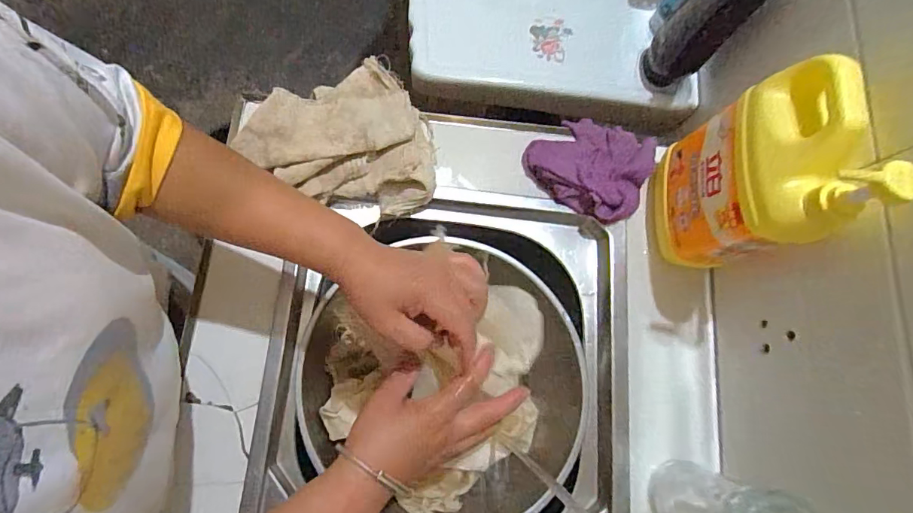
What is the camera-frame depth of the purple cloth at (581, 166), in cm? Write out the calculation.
Opposite edges: (523, 152), (640, 200)
Actual size across the view ≈ 15.6 cm
Size in the image = √((640 − 523)² + (200 − 152)²) = 126 px
Focal length ≈ 460 px
Distance = focal length × actual size ÷ size in the image = 460 × 15.6 ÷ 126 = 57.0 cm
